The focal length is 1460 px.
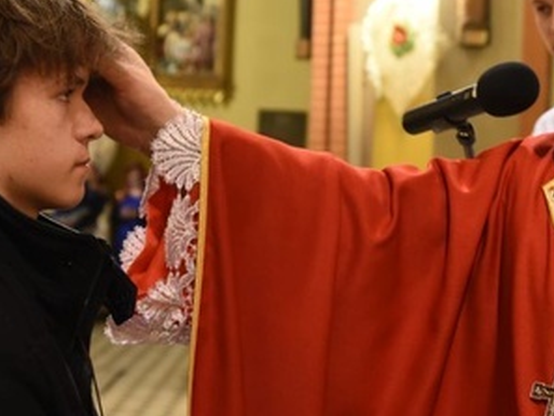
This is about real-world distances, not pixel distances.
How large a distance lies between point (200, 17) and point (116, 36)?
14.0m

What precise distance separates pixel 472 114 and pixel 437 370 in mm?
434

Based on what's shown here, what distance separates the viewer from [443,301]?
230 cm

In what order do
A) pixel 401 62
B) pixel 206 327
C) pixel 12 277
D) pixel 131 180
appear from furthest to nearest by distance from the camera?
pixel 131 180, pixel 401 62, pixel 206 327, pixel 12 277

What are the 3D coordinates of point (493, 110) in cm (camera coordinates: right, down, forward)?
(34, -15, 231)

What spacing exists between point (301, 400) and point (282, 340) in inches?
3.7

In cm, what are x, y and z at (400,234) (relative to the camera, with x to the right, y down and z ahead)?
(20, 4, 232)

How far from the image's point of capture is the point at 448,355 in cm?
229

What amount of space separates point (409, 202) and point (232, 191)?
29 cm

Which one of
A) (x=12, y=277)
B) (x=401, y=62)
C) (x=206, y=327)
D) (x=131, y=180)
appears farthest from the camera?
(x=131, y=180)

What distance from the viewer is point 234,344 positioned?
2.23 m

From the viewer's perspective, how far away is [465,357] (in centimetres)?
230

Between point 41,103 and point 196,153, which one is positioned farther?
point 196,153

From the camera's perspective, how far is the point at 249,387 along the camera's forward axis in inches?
88.5

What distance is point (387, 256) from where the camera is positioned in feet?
7.56

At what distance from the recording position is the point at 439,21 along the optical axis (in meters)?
8.68

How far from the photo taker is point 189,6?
15770 mm

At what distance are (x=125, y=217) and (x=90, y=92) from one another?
1094cm

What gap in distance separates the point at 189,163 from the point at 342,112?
10.1 metres

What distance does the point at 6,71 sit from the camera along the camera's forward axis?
1.64 meters

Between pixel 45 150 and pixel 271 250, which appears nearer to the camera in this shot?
pixel 45 150

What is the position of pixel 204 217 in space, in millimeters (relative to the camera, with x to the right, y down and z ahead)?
(-110, 14, 2225)

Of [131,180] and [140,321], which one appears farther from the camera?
[131,180]
